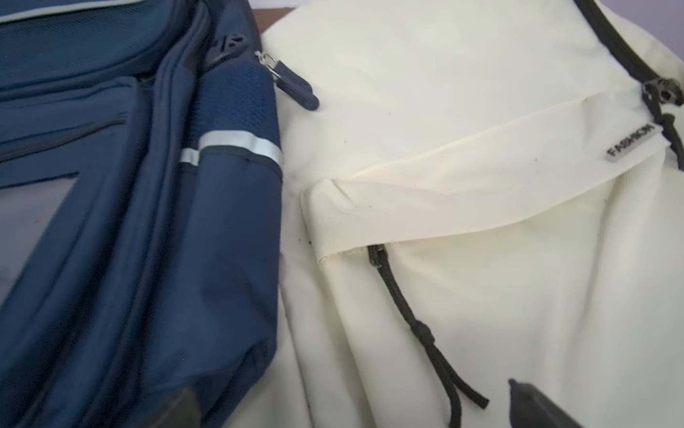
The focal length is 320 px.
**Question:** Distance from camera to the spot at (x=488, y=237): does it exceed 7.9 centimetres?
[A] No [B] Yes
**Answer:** B

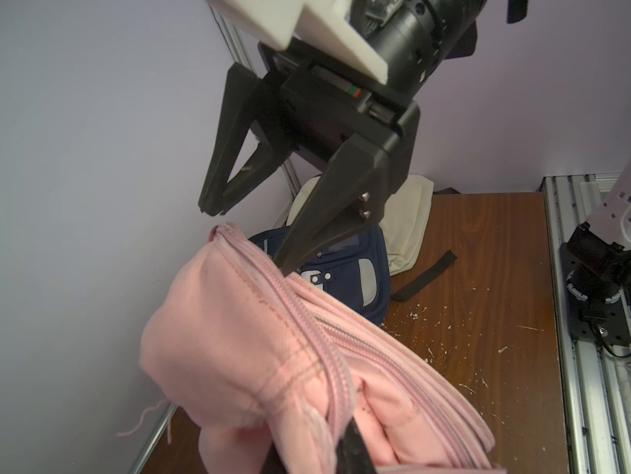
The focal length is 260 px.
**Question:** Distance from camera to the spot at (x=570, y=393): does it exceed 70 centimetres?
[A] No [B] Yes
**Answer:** A

